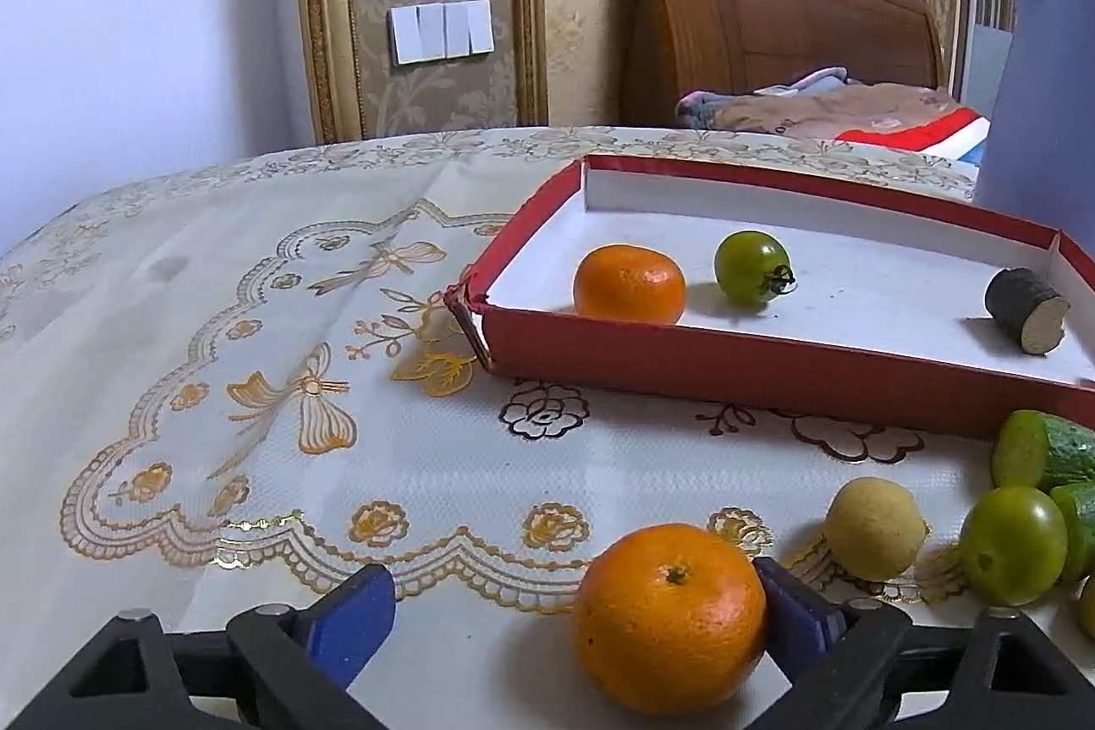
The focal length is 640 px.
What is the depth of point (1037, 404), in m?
0.184
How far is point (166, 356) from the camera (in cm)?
25.8
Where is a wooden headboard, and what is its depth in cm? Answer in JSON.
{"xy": [737, 13], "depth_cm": 112.6}
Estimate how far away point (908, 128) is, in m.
1.150
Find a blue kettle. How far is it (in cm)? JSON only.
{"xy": [1075, 158], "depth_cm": 30.0}
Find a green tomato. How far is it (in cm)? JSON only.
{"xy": [751, 265], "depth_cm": 26.1}
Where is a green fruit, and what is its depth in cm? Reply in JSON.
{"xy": [1015, 540], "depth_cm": 13.8}
